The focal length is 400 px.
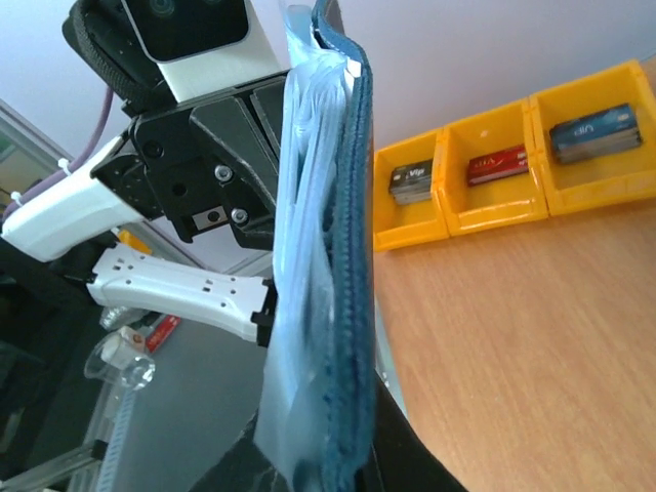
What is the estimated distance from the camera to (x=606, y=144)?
50.0 cm

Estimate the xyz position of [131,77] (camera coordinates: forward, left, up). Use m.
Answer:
(0.216, 0.105, 0.090)

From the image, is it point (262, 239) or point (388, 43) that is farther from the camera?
point (388, 43)

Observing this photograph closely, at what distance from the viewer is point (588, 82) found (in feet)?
1.652

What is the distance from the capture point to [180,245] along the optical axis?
77.9 cm

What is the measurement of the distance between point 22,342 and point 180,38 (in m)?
4.157

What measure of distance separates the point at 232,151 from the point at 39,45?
57.8 centimetres

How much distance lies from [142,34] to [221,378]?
59.0 centimetres

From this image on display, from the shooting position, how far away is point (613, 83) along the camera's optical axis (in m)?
0.495

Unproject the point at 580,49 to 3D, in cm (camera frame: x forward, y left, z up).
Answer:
(62.4, -40.1, 30.3)

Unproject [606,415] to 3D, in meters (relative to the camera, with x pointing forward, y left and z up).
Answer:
(0.346, -0.244, -0.150)

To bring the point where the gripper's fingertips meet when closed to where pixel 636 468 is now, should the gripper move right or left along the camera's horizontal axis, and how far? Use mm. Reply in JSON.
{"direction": "right", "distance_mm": 245}

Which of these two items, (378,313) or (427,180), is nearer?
(378,313)

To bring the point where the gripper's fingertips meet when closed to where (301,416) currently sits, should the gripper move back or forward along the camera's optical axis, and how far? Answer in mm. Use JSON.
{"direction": "back", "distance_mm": 38}

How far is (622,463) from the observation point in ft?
1.055

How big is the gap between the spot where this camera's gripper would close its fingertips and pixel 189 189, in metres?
0.129

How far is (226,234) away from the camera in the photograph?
2.544ft

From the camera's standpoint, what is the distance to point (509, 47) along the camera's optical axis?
61.0cm

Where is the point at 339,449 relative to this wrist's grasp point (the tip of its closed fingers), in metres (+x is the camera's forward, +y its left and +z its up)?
(-0.040, -0.001, 0.006)

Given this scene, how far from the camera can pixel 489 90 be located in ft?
2.136

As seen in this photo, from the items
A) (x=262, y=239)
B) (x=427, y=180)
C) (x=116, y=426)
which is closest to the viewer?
(x=262, y=239)

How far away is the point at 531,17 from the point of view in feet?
1.923

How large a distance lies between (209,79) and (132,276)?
347 mm

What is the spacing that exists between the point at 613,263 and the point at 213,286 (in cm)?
43.5

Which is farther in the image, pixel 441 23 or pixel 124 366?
pixel 124 366

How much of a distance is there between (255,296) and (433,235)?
25.5 centimetres

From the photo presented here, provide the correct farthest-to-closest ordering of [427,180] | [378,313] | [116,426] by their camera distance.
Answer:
[116,426], [427,180], [378,313]
